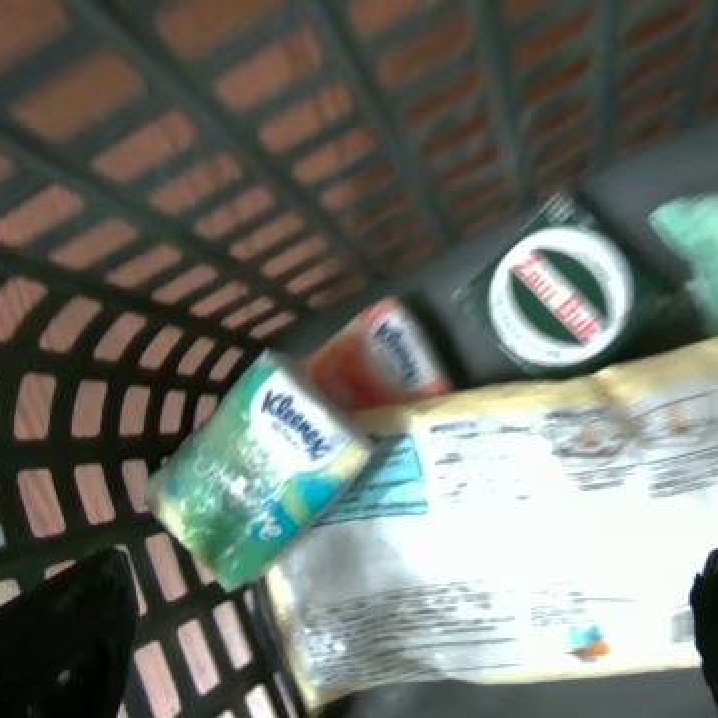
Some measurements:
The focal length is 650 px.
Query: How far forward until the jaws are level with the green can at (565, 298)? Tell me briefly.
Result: 178 millimeters more.
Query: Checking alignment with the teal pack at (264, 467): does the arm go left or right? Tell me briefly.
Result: I'd say left.
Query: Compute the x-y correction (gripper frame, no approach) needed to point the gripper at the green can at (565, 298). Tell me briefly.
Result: Move the gripper 64 millimeters right and 22 millimeters down.
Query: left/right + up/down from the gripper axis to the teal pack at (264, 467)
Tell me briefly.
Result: Go 50 millimeters left and 62 millimeters down.
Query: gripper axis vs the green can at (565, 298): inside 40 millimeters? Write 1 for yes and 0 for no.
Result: 0
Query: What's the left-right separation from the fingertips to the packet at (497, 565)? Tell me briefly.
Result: Something like 35 millimeters right.
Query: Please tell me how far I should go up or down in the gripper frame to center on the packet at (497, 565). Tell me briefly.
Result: You'd move 107 millimeters down.
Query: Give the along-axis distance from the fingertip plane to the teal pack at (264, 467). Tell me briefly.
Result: 116 millimeters forward.
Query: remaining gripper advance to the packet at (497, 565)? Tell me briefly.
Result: 117 millimeters ahead.
